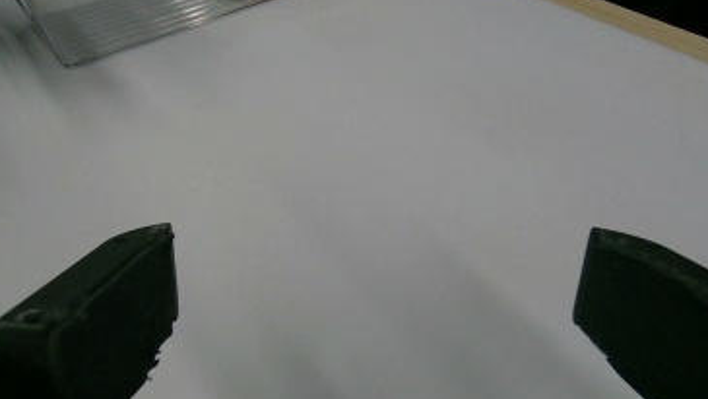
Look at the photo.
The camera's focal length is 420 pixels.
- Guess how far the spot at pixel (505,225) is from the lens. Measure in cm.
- about 22.8 centimeters
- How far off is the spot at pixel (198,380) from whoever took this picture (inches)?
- about 6.6 inches
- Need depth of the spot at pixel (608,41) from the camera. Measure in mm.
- about 360 millimeters
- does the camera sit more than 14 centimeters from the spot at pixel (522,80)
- yes
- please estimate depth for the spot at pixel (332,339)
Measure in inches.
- about 7.2 inches
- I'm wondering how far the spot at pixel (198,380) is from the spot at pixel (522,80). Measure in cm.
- about 29.0 centimeters
